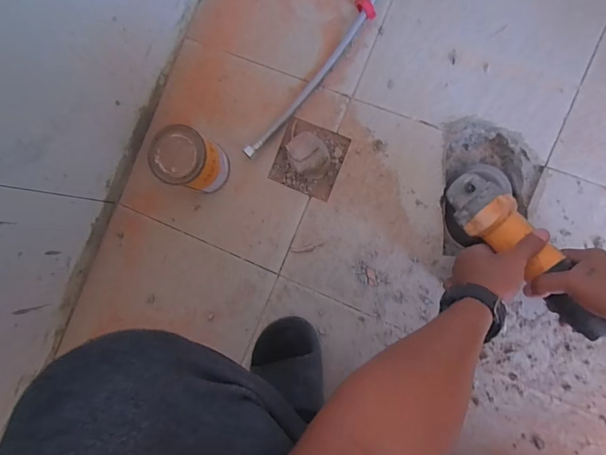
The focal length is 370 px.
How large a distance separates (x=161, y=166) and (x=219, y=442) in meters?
0.395

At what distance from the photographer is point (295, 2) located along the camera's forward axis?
0.597m

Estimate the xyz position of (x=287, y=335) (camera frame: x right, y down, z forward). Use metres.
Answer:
(-0.023, 0.158, 0.545)

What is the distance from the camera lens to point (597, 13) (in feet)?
1.756

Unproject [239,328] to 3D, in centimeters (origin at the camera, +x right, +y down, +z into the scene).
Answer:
(-10.1, 16.1, 58.9)

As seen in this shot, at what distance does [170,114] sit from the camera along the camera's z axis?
1.995ft

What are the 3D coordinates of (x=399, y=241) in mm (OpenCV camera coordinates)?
(145, 22, 557)

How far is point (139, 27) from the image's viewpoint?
51.3 cm

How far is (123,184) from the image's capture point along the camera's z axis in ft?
2.024

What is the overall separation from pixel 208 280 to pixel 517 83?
21.94 inches

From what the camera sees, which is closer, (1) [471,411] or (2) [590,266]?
(2) [590,266]

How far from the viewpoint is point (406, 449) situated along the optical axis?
9.62 inches

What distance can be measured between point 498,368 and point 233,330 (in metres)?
0.399

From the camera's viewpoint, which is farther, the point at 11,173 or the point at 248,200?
the point at 248,200

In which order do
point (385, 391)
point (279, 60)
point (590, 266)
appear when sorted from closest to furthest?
point (385, 391), point (590, 266), point (279, 60)

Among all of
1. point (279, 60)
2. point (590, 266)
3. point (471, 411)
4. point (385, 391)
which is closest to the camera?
point (385, 391)

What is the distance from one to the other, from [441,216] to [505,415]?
29.7 cm

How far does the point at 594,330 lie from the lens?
41.8 centimetres

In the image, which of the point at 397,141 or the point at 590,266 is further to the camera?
the point at 397,141

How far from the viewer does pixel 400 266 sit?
1.823 ft

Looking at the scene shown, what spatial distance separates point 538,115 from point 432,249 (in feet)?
0.809

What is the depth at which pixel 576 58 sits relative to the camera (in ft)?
1.759

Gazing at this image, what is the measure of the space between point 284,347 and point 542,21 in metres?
0.608
